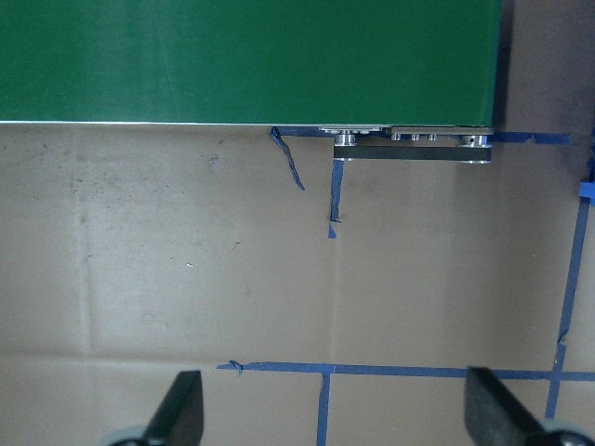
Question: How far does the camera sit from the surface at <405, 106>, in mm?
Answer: 332 millimeters.

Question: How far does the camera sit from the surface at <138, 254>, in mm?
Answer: 430 millimeters.

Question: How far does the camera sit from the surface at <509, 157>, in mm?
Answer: 409 millimeters.

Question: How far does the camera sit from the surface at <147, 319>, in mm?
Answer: 443 millimeters.

